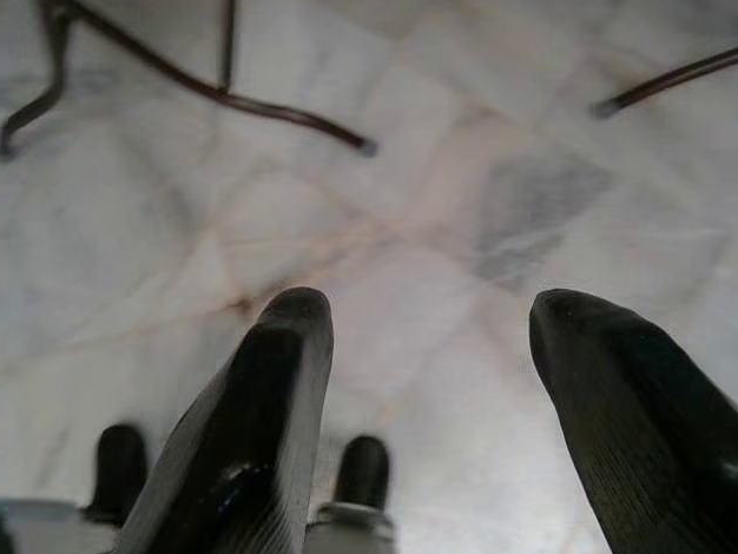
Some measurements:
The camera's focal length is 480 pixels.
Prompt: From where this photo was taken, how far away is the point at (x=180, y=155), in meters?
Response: 0.815

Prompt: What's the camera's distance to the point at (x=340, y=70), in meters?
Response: 0.827

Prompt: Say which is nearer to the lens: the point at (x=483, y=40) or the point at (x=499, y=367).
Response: point at (x=499, y=367)

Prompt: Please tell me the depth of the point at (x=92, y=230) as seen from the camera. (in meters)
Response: 0.801

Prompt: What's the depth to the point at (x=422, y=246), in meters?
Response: 0.722

